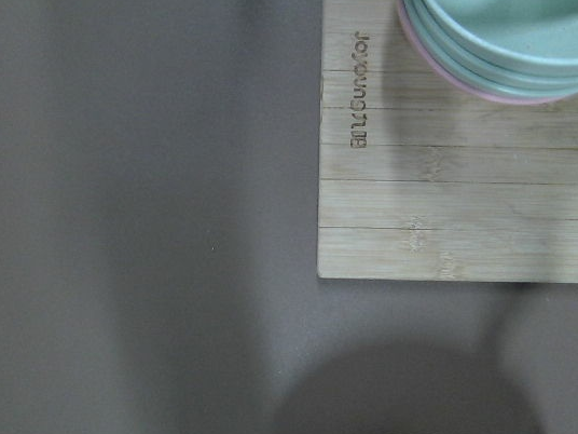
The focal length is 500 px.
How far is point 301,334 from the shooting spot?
13.30 inches

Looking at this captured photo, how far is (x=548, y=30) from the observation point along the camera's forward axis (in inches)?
9.66

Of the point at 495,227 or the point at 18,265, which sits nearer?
the point at 495,227

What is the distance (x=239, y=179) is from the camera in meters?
0.331

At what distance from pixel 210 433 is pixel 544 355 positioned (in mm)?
236

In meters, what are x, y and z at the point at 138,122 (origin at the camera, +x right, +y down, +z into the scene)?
(-0.098, -0.062, 0.331)

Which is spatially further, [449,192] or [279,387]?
[279,387]

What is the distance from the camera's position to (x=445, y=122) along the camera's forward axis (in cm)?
31.0

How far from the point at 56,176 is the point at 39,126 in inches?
1.33

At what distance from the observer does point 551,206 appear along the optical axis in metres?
0.312

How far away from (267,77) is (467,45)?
146mm

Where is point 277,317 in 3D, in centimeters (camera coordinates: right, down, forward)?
(-0.8, 6.9, 33.8)

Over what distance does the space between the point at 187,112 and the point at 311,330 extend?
167mm

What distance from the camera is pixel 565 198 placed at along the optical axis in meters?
0.311

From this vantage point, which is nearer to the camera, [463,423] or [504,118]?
[504,118]

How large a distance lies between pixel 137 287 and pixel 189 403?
88 mm

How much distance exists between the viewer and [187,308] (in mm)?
340

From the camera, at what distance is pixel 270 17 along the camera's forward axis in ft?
1.055

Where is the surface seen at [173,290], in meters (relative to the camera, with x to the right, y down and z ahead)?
(-0.078, 0.050, 0.340)

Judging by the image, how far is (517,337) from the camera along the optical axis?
0.331 m

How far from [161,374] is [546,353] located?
10.39 inches
